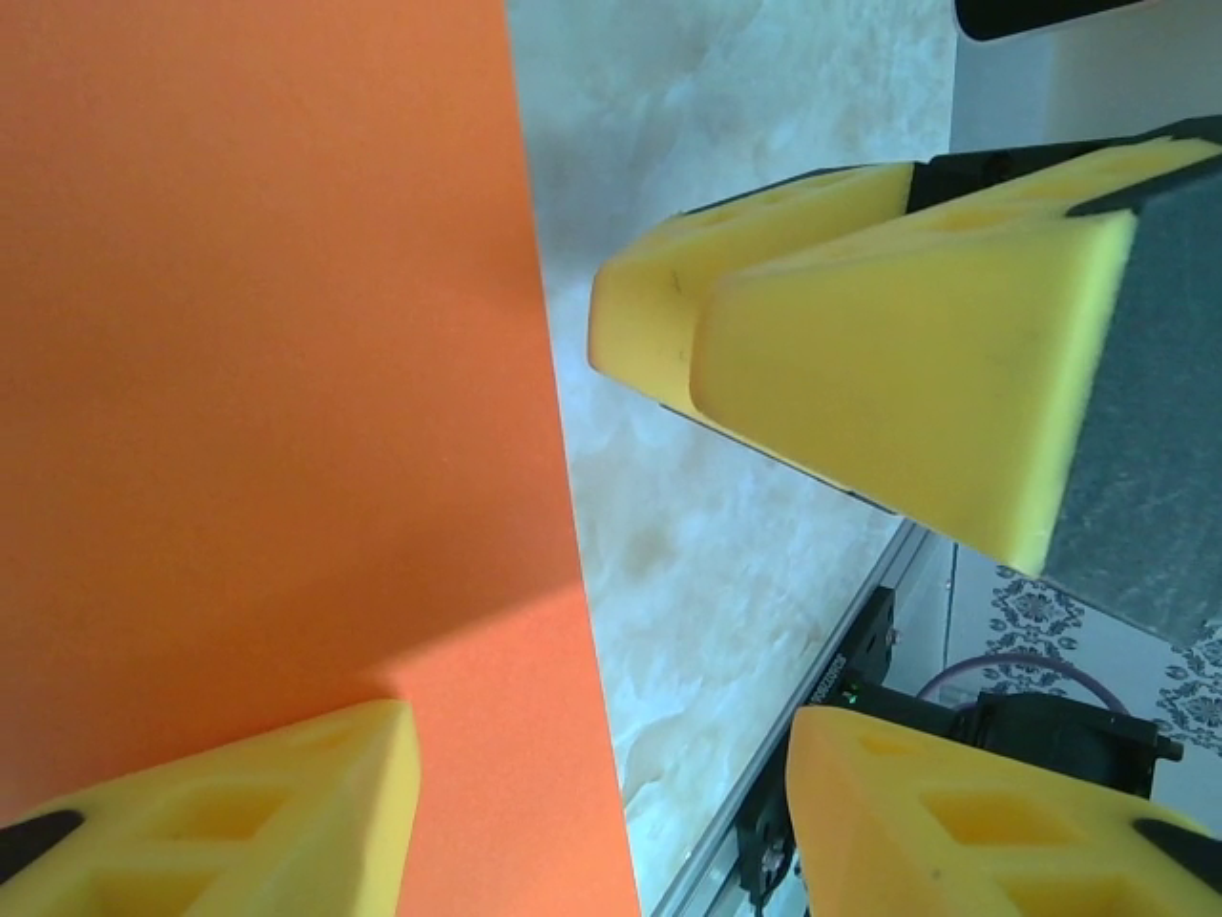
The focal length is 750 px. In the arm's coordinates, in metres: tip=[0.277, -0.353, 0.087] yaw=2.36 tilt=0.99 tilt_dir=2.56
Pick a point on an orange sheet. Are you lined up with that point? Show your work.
Orange sheet: pixel (346, 572)
Where the gripper would land if it went straight down: (487, 688)
Gap right in the image ≈ -0.017 m
Gap up in the image ≈ 0.023 m
Image right, in the arm's axes = (cos(yaw), sin(yaw)) = (cos(2.36), sin(2.36)) = (-0.710, 0.704)
Image up, in the arm's axes = (-sin(yaw), cos(yaw)) = (-0.704, -0.710)
Move = gap right * image right + gap up * image up = -0.017 * (-0.710, 0.704) + 0.023 * (-0.704, -0.710) = (-0.004, -0.028) m
New position = tip + move = (0.277, -0.353) + (-0.004, -0.028) = (0.273, -0.381) m
Distance to move = sqrt((-0.004)^2 + (-0.028)^2) = 0.028 m
Lined up (within 0.02 m)? 0.028 >= 0.02, so no
